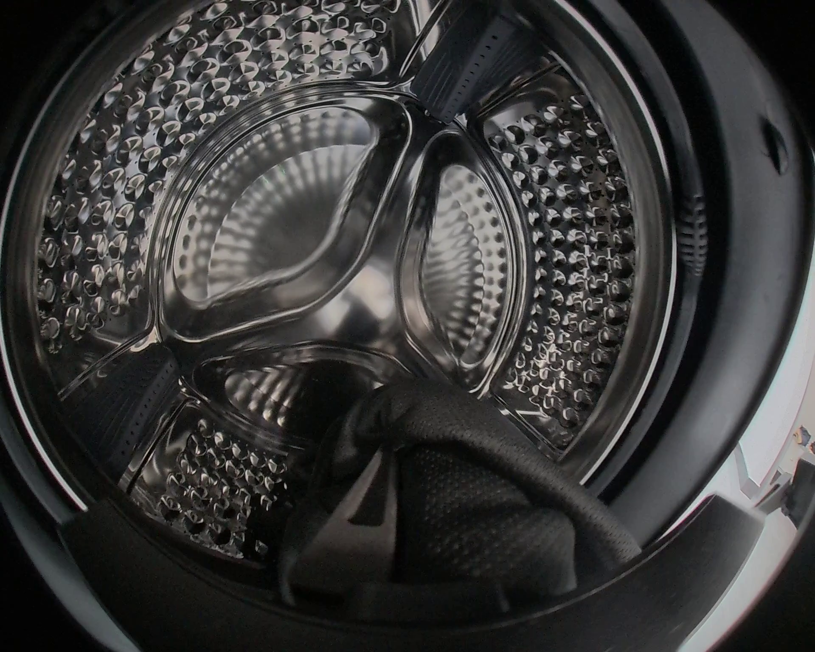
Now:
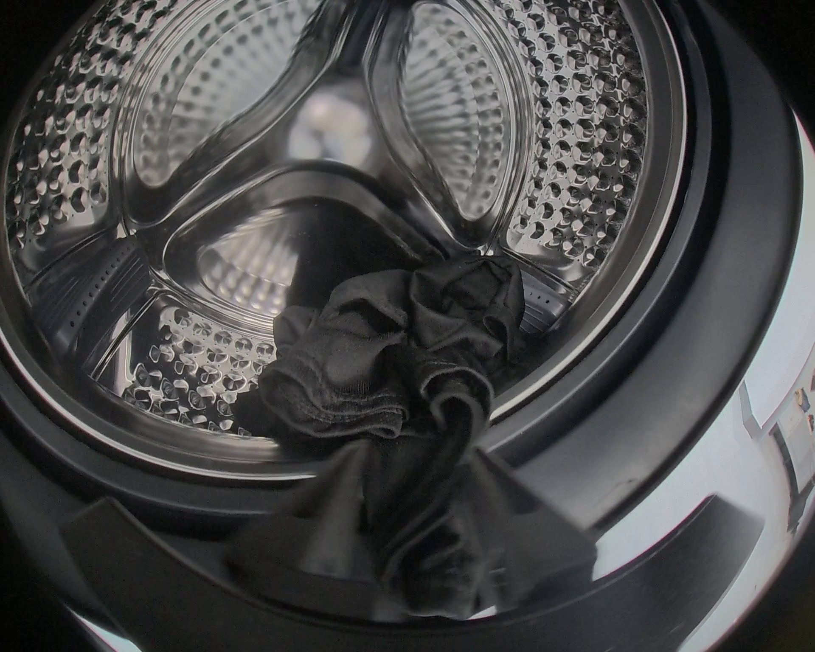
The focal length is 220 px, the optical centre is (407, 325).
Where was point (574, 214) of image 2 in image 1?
[557, 376]
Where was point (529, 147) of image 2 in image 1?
[524, 307]
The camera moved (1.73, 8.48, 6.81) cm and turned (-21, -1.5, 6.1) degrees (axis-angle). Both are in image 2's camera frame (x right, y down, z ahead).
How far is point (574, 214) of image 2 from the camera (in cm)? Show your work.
Match in image 1: (557, 376)
Lens distortion: too large to triangulate
Depth by eye ≈ 20.2 cm
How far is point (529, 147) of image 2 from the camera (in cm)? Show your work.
Match in image 1: (524, 307)
Lens distortion: too large to triangulate
Depth by eye ≈ 22.0 cm
